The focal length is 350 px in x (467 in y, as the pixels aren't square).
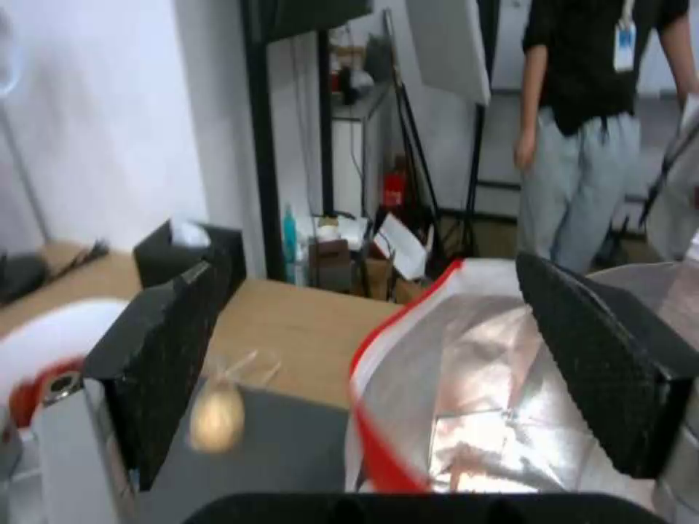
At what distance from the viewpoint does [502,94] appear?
2.379m

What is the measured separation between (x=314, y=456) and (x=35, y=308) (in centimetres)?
72.0

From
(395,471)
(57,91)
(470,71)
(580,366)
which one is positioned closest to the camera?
(580,366)

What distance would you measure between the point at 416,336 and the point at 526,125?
1437 mm

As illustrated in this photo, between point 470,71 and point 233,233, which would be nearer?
point 233,233

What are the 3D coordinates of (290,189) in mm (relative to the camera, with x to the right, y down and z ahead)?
(-207, -188, 1194)

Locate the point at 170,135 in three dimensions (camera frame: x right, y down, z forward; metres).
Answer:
(-0.394, -0.211, 0.764)

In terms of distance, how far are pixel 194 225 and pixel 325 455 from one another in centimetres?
49.4

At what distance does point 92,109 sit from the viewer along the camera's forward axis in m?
0.791

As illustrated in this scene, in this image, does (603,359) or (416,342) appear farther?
(416,342)

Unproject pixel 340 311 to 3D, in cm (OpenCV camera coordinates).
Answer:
(-2.4, 7.8, 77.1)

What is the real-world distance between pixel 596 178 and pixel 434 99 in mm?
1393

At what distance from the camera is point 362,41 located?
2.364 metres

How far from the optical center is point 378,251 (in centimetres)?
192.5

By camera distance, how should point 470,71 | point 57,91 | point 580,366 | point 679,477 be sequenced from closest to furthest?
point 679,477
point 580,366
point 57,91
point 470,71

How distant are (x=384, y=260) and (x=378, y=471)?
1712 millimetres

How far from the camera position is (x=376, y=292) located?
187.0cm

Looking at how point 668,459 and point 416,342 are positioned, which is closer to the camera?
point 668,459

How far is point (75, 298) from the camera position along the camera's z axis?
2.667 ft

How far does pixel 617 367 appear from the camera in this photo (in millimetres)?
83

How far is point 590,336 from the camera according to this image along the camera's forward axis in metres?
0.091

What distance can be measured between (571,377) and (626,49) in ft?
5.441

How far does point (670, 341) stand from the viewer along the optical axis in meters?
0.079
